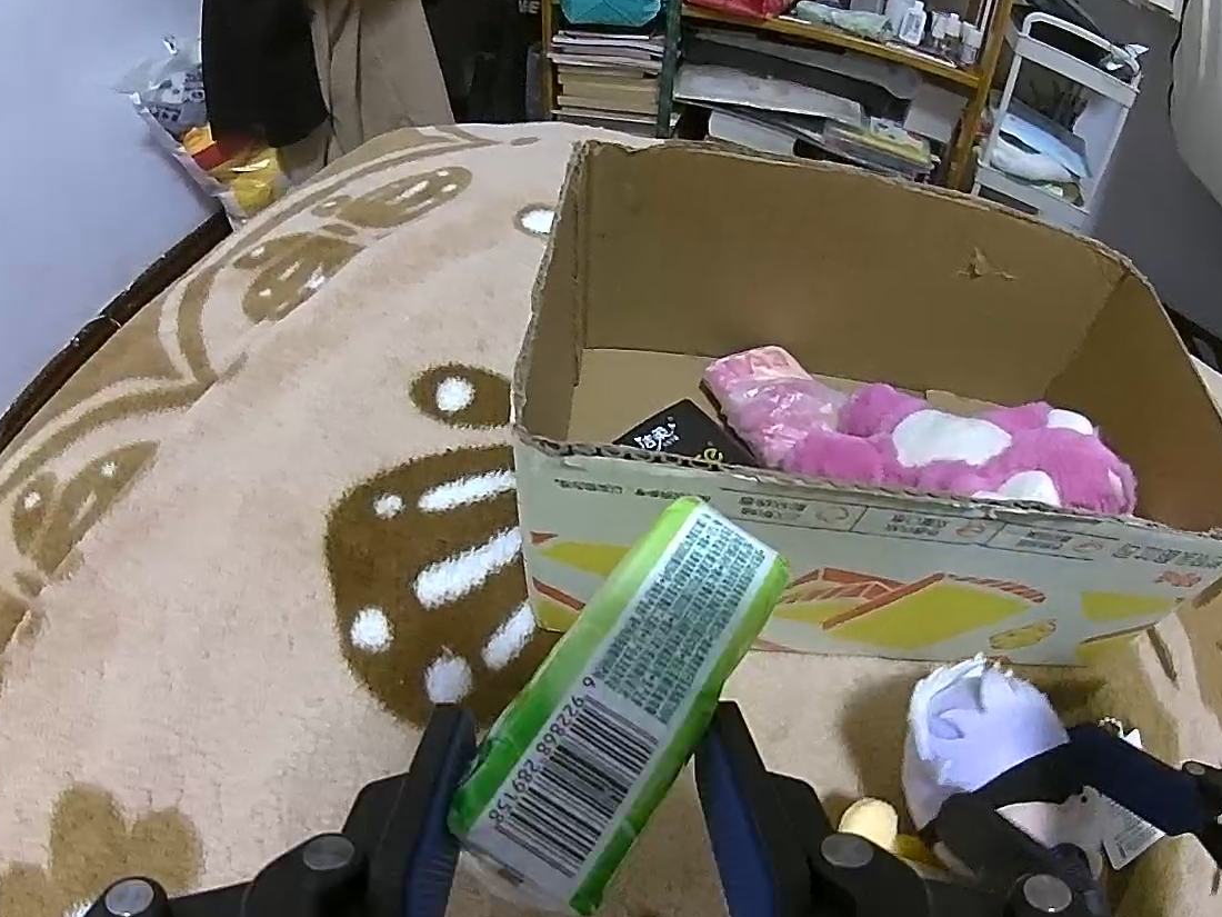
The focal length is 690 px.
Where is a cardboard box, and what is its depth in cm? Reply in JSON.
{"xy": [684, 258], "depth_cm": 25.5}
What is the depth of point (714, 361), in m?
0.301
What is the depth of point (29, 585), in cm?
24.9
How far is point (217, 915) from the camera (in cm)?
6.6
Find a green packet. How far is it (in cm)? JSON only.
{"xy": [568, 780], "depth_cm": 9.8}
